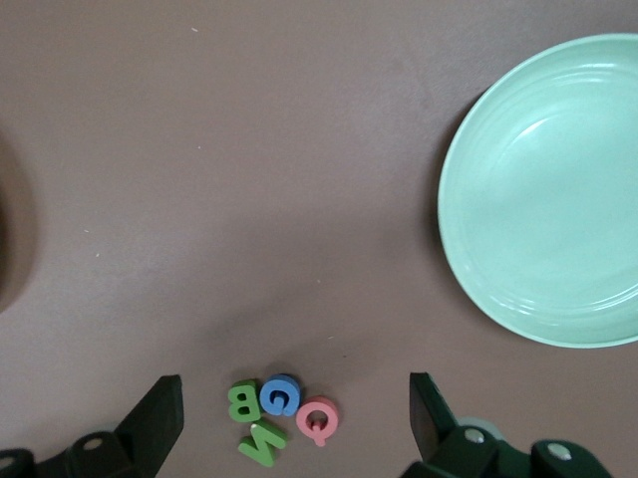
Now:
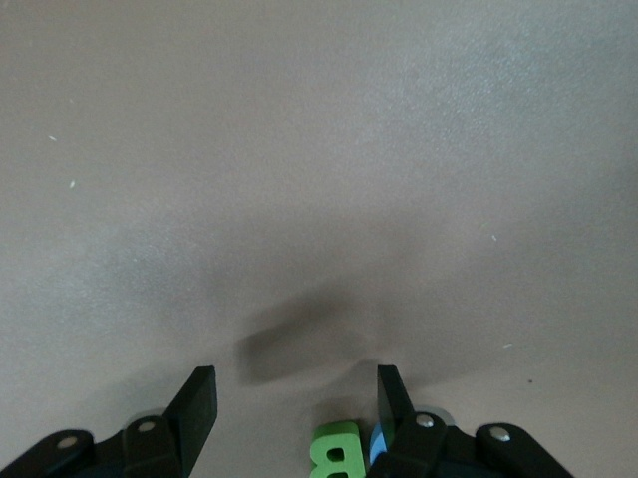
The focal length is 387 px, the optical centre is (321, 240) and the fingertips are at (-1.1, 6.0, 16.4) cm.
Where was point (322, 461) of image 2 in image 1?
[234, 400]
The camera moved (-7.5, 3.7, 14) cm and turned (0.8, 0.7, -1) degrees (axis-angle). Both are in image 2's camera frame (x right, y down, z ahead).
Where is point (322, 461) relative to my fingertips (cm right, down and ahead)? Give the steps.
Match in image 1: (234, 400)
Lens distortion: small
With the camera's turn undone = (234, 400) rotated by (-0.8, -0.7, 1) degrees = (226, 405)
Parallax in x = 226 − 322 = -96 px
Pixels from centre = 226 − 321 = -95 px
Depth = (focal length × move right − pixels from centre × move ahead) / parallax = (387 × (-7.5) − (-95) × 14) / (-96) = (-2902.5 − (-1330)) / (-96) = -1572.5 / (-96) = 16.4 cm
Right of the camera = (x − centre x) × depth / focal length = (322 − 321) × 16.4 / 387 = 0.0 cm
Down from the camera = (y − centre y) × depth / focal length = (461 − 240) × 16.4 / 387 = 9.4 cm
From the fingertips = (right, down, depth) − fingertips = (0.0, 9.4, 16.4) − (-1.1, 6.0, 16.4) = (1.1, 3.4, 0.0) cm
Between the fingers? no
